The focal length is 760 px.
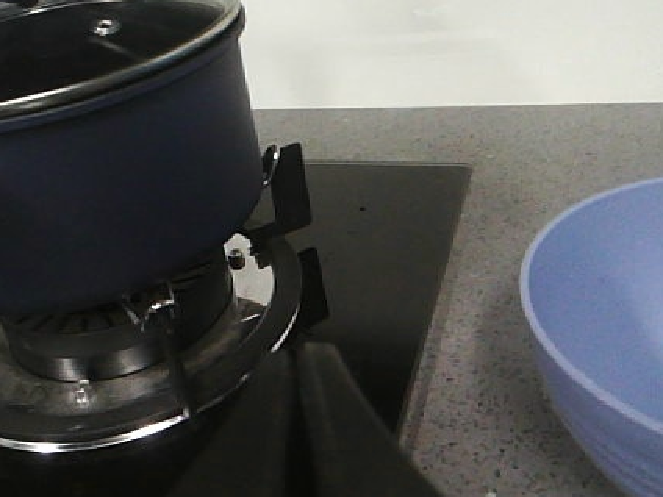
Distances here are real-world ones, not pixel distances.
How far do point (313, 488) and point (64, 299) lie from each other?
0.725ft

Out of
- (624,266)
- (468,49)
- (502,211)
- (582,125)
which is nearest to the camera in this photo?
(624,266)

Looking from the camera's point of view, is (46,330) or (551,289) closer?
(551,289)

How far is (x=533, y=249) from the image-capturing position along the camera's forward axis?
10.72 inches

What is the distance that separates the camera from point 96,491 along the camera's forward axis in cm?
29.7

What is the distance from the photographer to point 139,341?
32.7 cm

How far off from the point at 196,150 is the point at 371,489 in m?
0.224

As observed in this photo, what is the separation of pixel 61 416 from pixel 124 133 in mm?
131

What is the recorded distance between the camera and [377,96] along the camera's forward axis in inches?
23.26

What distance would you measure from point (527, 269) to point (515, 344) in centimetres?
9.0

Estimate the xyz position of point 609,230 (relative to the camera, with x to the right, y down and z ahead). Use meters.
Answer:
(0.105, -0.007, 0.295)

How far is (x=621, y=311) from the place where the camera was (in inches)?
11.81

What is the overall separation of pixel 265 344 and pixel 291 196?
0.307 ft

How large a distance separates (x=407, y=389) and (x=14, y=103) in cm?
18.8

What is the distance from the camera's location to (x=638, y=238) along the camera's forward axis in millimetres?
300

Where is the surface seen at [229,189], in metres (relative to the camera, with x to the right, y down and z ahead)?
(-0.042, -0.024, 0.309)

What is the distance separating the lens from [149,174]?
27.3cm

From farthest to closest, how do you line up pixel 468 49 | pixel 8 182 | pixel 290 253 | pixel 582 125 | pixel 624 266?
pixel 468 49 > pixel 582 125 > pixel 290 253 > pixel 624 266 > pixel 8 182

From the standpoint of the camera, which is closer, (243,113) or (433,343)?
(243,113)

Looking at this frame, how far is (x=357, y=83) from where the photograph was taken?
58.8cm

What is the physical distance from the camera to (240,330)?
35.6cm

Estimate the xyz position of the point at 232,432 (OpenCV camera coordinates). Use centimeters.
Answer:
(-1.1, 2.1, 8.9)

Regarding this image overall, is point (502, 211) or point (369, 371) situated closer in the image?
point (369, 371)
